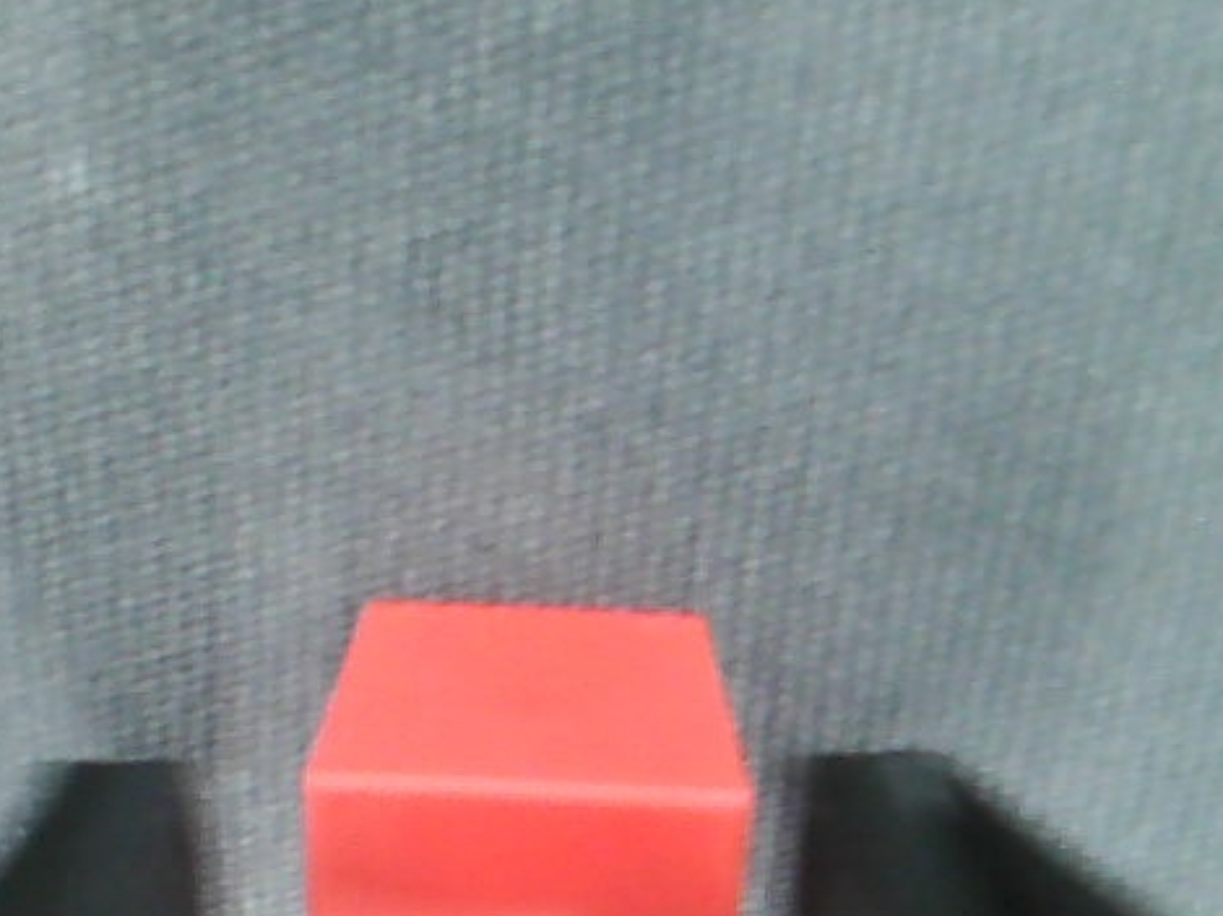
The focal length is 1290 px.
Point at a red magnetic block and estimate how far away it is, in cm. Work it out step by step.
Position in the image: (526, 784)
Opposite edges: (308, 862), (739, 886)
Size in pixels = √((739 - 308)² + (886 - 862)²) = 432 px
True size ≈ 3.3 cm
Distance = focal length · true size / size in pixels = 1290 · 3.3 / 432 = 9.9 cm
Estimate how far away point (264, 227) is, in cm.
11.6
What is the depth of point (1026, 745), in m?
0.129
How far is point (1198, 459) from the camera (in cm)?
11.9
